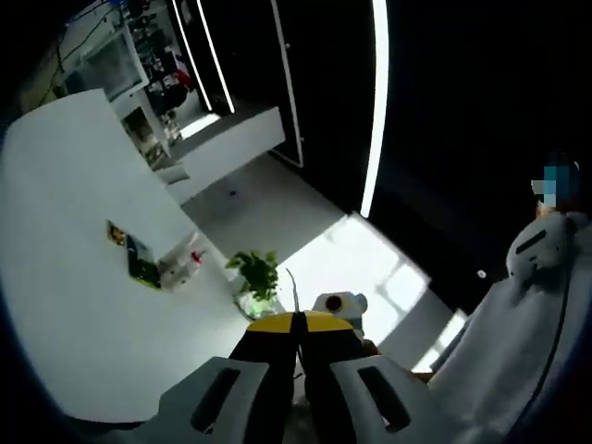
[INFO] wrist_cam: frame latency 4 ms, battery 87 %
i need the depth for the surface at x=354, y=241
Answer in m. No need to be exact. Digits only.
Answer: 2.9
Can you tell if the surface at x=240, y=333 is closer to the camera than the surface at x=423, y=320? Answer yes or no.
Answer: Yes
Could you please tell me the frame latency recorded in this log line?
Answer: The recorded frame latency is 4 ms.
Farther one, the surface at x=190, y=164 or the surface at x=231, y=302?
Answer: surface at x=190, y=164
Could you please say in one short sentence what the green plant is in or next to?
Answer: The green plant is in a clear container near the tips of the gripper.
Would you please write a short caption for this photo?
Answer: A tilted wide-angle view from a gripper shows a white table with a few items on it in a bright room with a dark ceiling.
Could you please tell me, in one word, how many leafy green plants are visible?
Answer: One
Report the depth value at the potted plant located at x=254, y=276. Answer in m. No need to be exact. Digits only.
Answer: 1.2
